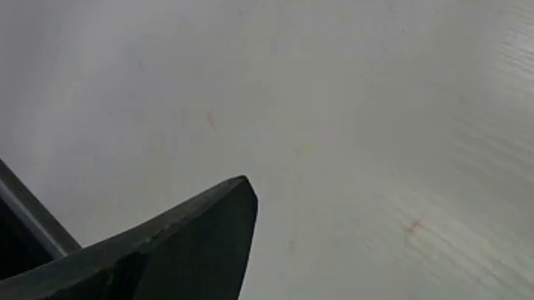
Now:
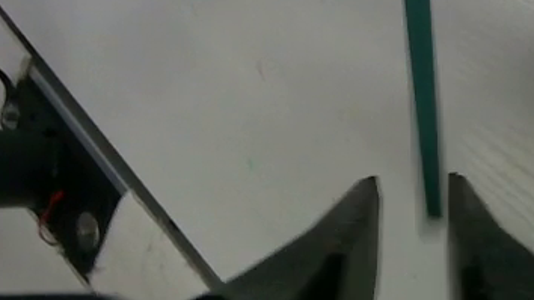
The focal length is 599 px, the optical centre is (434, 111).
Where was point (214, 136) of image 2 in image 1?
[163, 192]
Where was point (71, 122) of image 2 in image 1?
[6, 195]
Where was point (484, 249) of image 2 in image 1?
on the gripper
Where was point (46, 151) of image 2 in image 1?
out of view
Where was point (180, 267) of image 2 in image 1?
out of view
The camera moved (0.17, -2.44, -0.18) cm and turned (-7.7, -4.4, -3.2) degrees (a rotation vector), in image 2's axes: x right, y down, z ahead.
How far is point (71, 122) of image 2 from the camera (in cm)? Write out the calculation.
Match in image 1: (6, 195)
Lens distortion: too large to triangulate
Estimated depth ≈ 47.6 cm
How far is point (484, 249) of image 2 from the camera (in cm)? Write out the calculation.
Match in image 1: it moves with the camera, so can't triangulate
Estimated depth ≈ 9.5 cm
